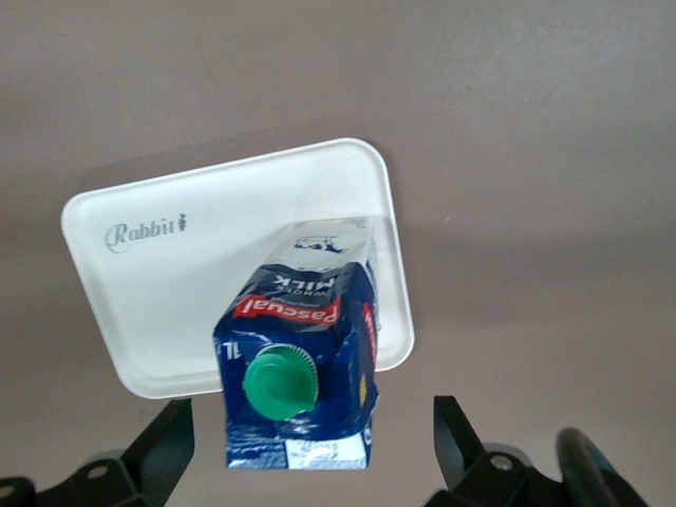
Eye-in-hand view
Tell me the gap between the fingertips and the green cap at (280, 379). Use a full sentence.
The green cap at (280, 379) sits 2.2 centimetres from the gripper's fingertips.
